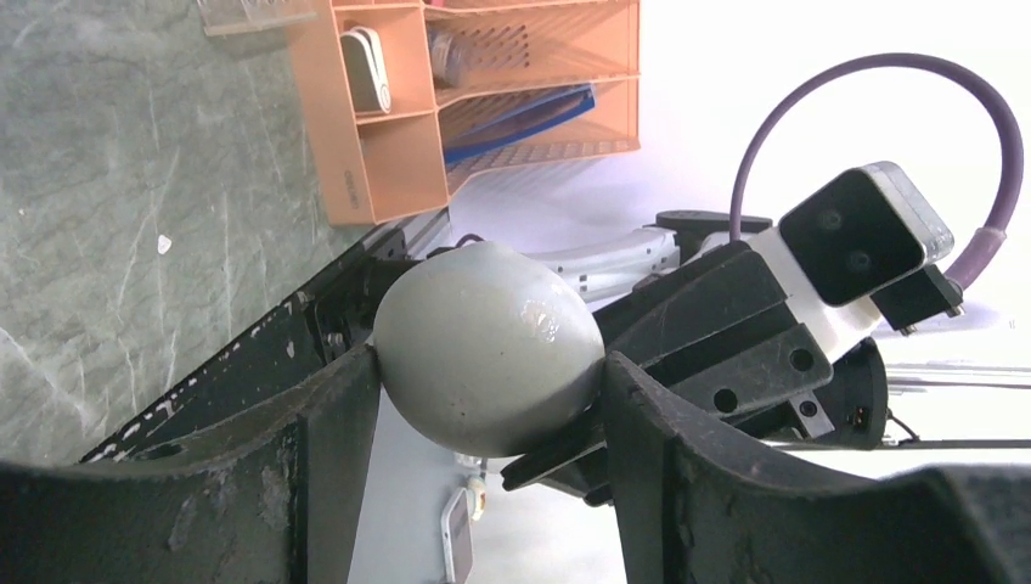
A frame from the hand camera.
Input: Width of the white round dome at [484, 329] please. Answer in a sentence.
Output: I'd say 6 cm.
Input: The white round dome at [484, 329] — depth? Tell me briefly.
Output: 13 cm.
